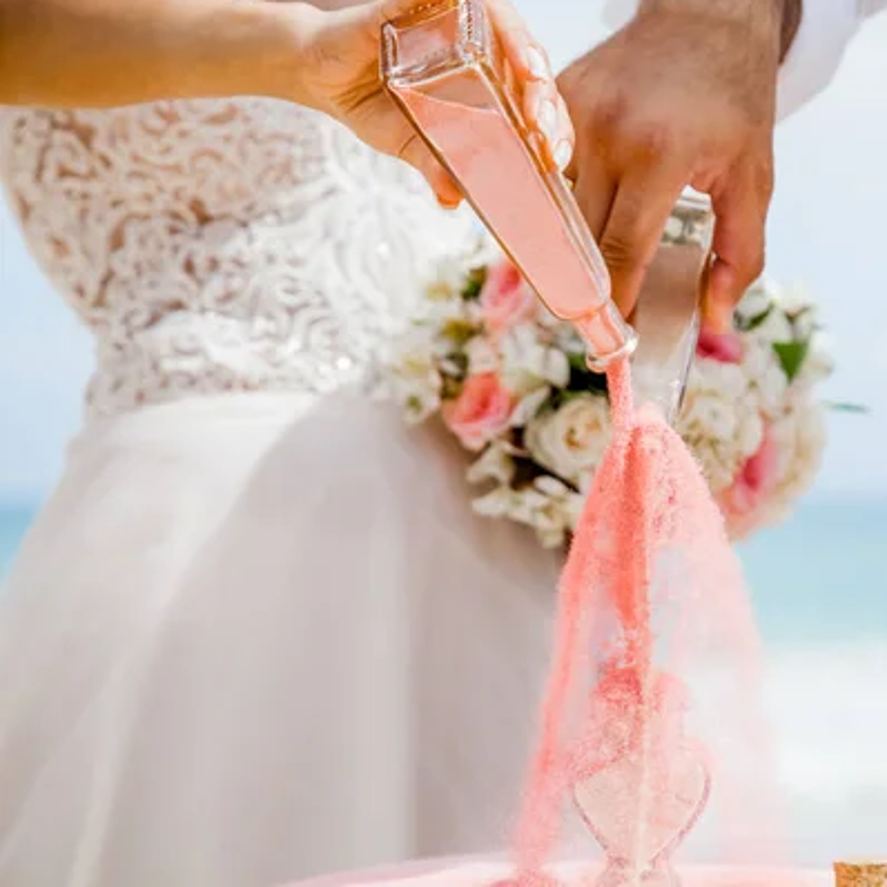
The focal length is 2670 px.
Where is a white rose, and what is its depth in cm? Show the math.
Pixel: (718, 433)
Edges: (705, 386), (732, 482)
Apparent span = sqrt((732 - 705)**2 + (482 - 386)**2) = 100 px
Physical span ~ 5.9 cm
Depth = focal length * physical span / apparent span = 2670 * 5.9 / 100 = 157.5 cm
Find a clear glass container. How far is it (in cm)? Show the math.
Pixel: (674, 304)
Edges: (654, 402), (694, 190)
Apparent span = sqrt((694 - 654)**2 + (402 - 190)**2) = 216 px
Physical span ~ 8.6 cm
Depth = focal length * physical span / apparent span = 2670 * 8.6 / 216 = 106.3 cm
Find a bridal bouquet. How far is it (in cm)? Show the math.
Pixel: (569, 413)
Edges: (395, 373), (823, 426)
Apparent span = sqrt((823 - 395)**2 + (426 - 373)**2) = 431 px
Physical span ~ 25.5 cm
Depth = focal length * physical span / apparent span = 2670 * 25.5 / 431 = 158.0 cm
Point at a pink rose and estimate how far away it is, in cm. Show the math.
Pixel: (752, 486)
Edges: (732, 533), (769, 429)
Apparent span = sqrt((769 - 732)**2 + (533 - 429)**2) = 110 px
Physical span ~ 6.8 cm
Depth = focal length * physical span / apparent span = 2670 * 6.8 / 110 = 165.1 cm
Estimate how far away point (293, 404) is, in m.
1.588
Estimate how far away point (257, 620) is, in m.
1.511
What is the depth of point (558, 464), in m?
1.552
